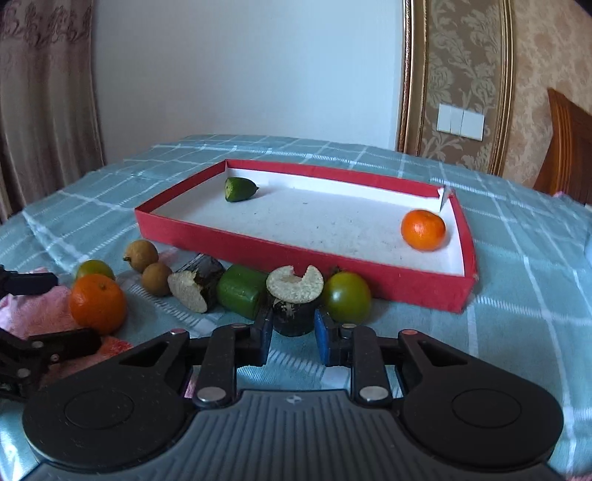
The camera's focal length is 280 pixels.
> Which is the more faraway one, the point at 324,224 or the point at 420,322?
The point at 324,224.
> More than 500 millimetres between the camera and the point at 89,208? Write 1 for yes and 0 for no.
0
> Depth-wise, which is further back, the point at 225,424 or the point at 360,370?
The point at 360,370.
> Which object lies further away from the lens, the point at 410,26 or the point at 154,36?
The point at 154,36.
